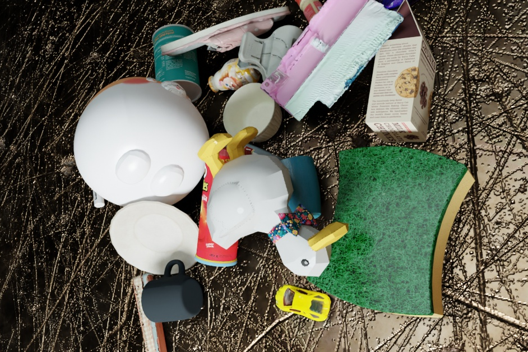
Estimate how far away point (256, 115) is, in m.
0.975
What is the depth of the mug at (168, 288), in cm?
101.3
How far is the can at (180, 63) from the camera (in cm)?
113.9
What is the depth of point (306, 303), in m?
0.868
